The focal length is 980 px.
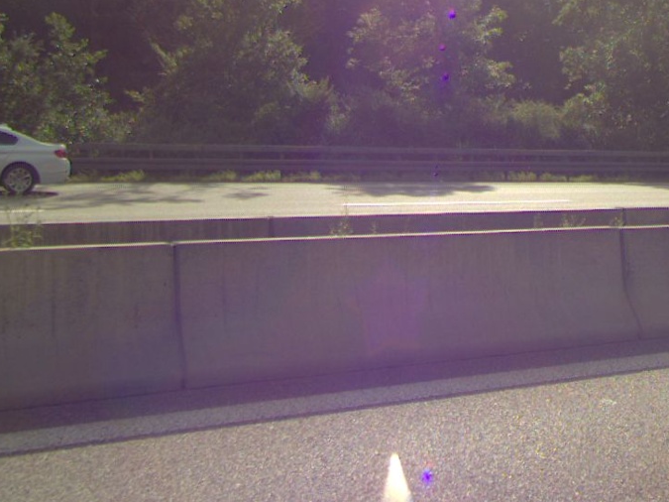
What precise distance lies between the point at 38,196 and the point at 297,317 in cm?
1443

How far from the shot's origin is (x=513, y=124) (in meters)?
38.8

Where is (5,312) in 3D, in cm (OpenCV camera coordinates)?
(-181, 31, 571)

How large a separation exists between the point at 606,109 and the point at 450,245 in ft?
126

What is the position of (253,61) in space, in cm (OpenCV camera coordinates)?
(-314, -712, 3799)

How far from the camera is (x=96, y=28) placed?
58.2 metres

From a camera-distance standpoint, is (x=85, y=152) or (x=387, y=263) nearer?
(x=387, y=263)

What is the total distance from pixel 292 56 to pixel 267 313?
33.3 meters

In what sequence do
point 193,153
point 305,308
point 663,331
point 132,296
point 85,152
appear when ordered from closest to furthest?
point 132,296 → point 305,308 → point 663,331 → point 85,152 → point 193,153

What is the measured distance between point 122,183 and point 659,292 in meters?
18.0

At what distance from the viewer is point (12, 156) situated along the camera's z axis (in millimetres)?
21692

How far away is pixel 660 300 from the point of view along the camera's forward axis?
299 inches

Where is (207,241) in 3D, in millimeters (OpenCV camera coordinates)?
(-767, -68, 6165)

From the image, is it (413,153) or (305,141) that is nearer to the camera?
(305,141)

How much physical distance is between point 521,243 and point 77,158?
16.7 m

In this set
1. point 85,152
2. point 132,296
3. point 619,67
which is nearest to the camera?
point 132,296

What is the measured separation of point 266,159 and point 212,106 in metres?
8.07

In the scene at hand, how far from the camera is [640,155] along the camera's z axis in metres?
40.9

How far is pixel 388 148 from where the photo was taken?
37.2 meters

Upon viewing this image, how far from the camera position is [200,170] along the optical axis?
1152 inches

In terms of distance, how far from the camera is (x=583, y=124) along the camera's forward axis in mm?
40389

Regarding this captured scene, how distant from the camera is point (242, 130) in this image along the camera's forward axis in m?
35.4

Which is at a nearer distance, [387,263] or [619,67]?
[387,263]
